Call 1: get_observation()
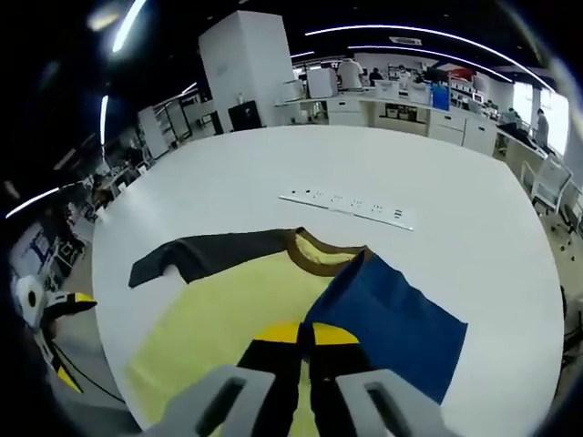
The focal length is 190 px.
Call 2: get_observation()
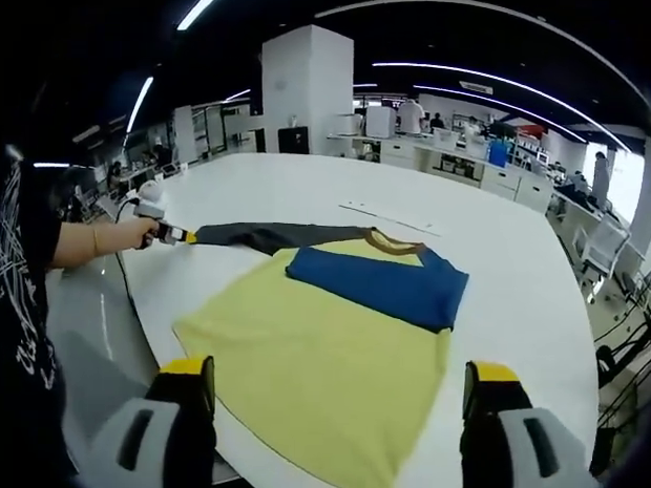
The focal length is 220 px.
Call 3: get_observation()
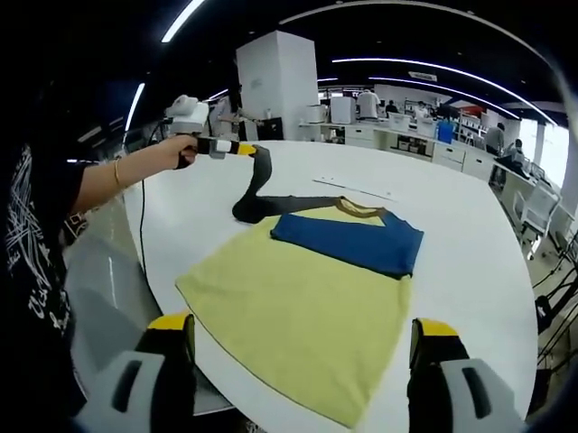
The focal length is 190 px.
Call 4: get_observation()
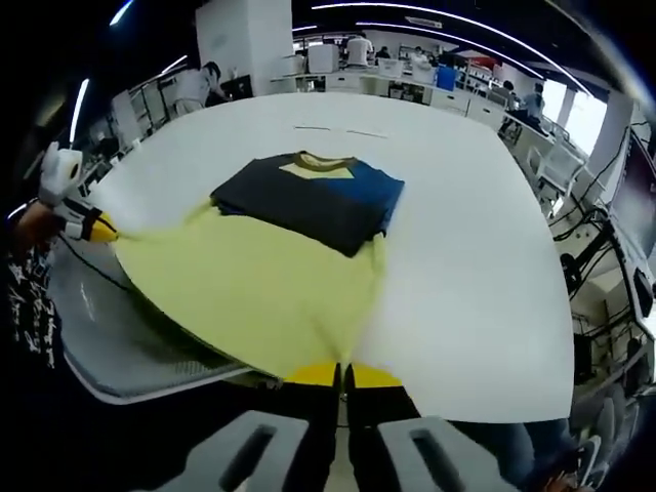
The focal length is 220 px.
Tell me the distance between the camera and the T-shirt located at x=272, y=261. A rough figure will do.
9 inches
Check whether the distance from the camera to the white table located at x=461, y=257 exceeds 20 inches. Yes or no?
no
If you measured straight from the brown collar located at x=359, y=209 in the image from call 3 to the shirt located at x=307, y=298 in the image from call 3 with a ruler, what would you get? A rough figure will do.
11 inches
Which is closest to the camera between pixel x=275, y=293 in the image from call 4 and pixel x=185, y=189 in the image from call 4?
pixel x=275, y=293 in the image from call 4
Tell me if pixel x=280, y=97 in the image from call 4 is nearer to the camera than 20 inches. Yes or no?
no
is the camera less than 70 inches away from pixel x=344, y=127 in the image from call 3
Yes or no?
no
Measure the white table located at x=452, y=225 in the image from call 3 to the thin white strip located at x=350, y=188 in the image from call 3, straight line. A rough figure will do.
12 inches
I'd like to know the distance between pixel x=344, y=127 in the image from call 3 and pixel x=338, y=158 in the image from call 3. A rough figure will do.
69 inches
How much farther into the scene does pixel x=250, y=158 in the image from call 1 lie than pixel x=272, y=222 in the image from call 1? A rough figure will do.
11 inches
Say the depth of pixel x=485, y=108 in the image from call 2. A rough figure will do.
152 inches
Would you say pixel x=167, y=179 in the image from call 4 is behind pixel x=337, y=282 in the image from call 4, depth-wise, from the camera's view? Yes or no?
yes
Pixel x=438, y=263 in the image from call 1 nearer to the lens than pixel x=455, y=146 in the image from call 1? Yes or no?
yes
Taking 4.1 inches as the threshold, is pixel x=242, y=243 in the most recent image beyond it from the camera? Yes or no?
yes
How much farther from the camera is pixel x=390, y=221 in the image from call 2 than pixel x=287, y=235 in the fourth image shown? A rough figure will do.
10 inches
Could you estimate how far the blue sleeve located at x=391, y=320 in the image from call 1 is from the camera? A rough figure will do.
7 inches
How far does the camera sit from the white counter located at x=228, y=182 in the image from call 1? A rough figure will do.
22 inches
